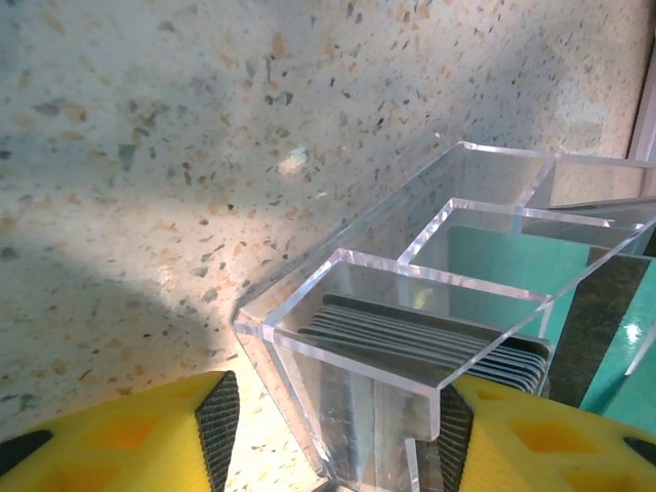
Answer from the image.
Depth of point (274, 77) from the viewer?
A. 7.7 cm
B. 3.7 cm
A
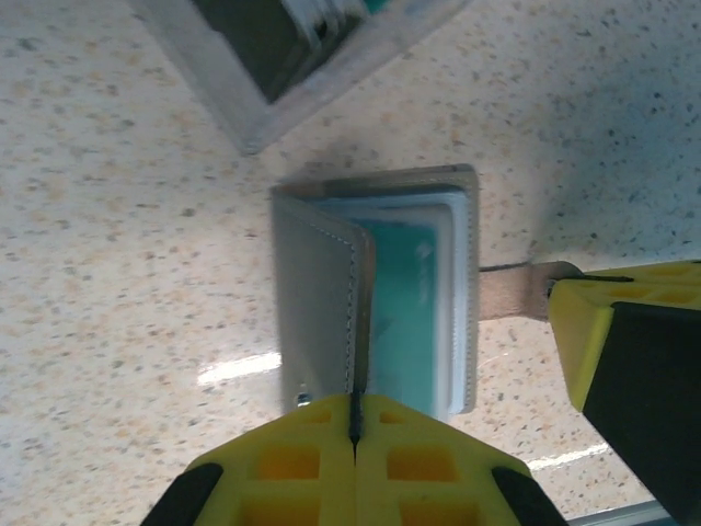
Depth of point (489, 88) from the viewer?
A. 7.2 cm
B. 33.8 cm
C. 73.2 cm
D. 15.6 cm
D
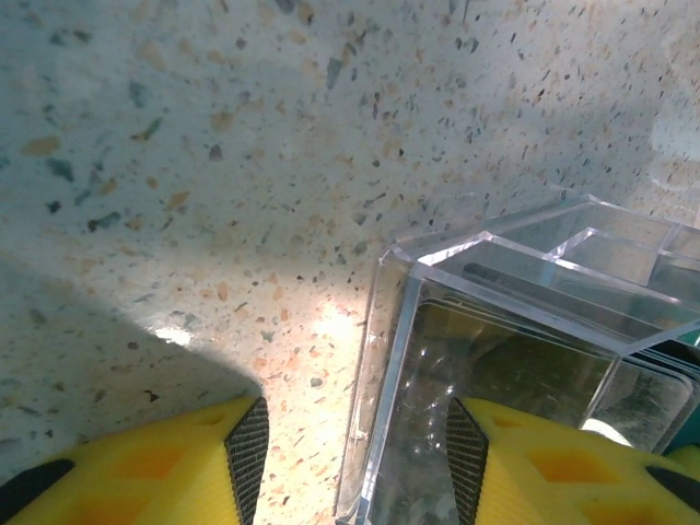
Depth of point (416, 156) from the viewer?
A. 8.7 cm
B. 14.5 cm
A
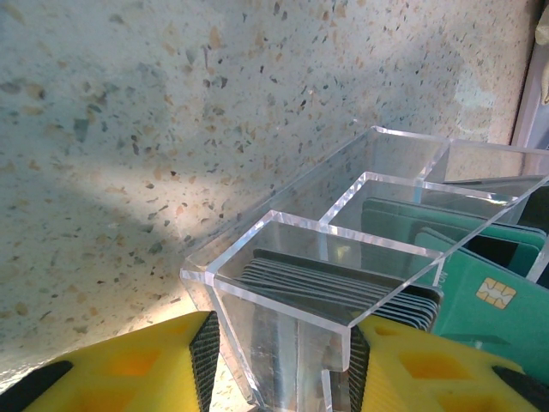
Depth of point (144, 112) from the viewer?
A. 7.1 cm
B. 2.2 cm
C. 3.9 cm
A
